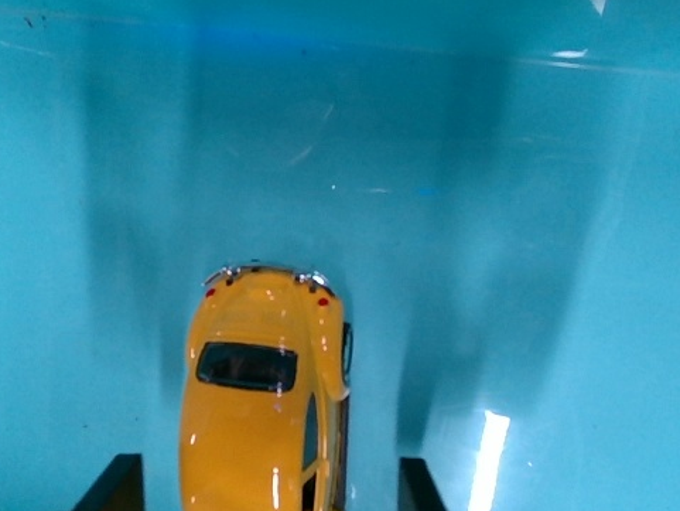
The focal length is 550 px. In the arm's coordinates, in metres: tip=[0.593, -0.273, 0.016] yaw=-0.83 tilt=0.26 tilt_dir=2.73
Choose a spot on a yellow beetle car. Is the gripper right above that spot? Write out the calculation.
Yellow beetle car: at (265, 433)
Where the gripper would land: (274, 479)
Gap right in the picture ~ 0.004 m
Gap up in the picture ~ 0.027 m
Picture right, in the arm's axes = (cos(yaw), sin(yaw)) = (cos(-0.83), sin(-0.83)) = (0.675, -0.738)
Picture up, in the arm's axes = (-sin(yaw), cos(yaw)) = (0.738, 0.675)
Move = gap right * picture right + gap up * picture up = 0.004 * (0.675, -0.738) + 0.027 * (0.738, 0.675) = (0.023, 0.015) m
Goal = tip + move = (0.593, -0.273) + (0.023, 0.015) = (0.616, -0.258) m
Distance to move = sqrt(0.023**2 + 0.015**2) = 0.027 m
Lined up (within 0.02 m)? 0.027 >= 0.02, so no
